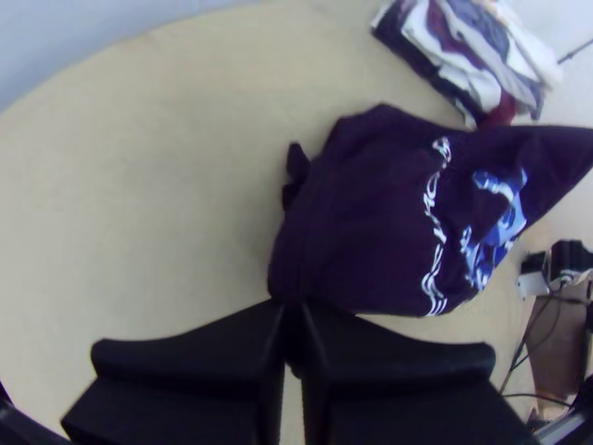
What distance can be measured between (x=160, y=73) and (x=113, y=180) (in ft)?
0.443

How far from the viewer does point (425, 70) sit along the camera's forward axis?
1.381 ft

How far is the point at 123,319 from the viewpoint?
7.60 inches

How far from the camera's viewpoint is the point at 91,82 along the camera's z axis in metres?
0.226

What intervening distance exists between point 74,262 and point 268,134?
227 mm

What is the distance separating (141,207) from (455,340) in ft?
1.313

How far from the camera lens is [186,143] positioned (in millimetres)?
252

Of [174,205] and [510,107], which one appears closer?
[174,205]

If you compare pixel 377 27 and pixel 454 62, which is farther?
pixel 377 27

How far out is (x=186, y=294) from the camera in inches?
8.64

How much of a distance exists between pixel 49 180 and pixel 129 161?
0.089 m

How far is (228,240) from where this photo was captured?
24.5 cm

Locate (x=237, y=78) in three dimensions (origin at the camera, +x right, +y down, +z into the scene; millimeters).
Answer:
(-67, -165, 292)

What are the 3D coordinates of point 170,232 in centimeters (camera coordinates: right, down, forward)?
(-10.7, 0.9, 22.7)

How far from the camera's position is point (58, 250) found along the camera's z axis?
0.182 meters

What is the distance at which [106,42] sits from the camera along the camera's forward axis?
0.259 m

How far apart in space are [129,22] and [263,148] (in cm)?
27.2

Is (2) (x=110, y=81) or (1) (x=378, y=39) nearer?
(2) (x=110, y=81)

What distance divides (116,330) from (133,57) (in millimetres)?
294

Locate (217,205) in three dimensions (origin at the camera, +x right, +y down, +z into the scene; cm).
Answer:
(-7.1, -1.5, 24.9)

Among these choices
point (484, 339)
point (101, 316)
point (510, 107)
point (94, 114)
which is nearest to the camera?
point (101, 316)

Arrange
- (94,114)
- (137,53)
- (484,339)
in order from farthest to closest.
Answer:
(484,339), (137,53), (94,114)

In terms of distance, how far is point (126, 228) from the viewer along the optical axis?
0.699 feet
